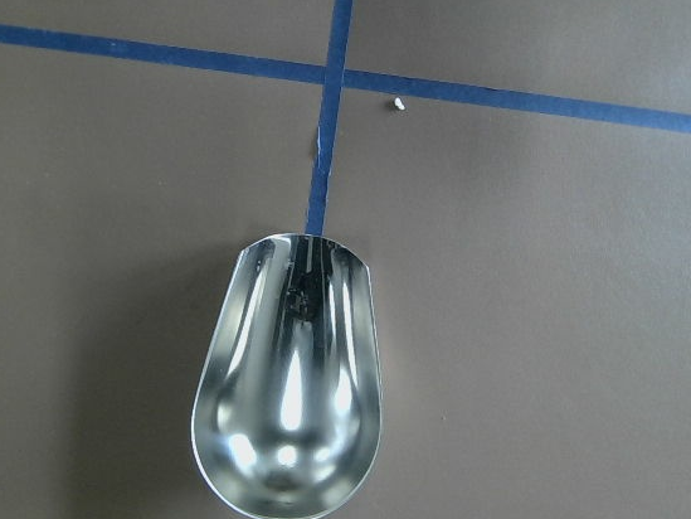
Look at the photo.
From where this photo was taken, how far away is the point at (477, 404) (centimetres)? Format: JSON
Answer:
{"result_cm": 34.3}
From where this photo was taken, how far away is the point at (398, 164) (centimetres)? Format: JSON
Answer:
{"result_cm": 33.2}
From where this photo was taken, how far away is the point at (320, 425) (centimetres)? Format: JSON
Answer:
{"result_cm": 30.9}
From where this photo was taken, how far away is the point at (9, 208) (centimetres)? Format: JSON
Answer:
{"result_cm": 32.4}
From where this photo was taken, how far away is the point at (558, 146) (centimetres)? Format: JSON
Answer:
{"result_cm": 33.6}
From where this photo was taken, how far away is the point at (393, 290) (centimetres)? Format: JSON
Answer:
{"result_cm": 33.7}
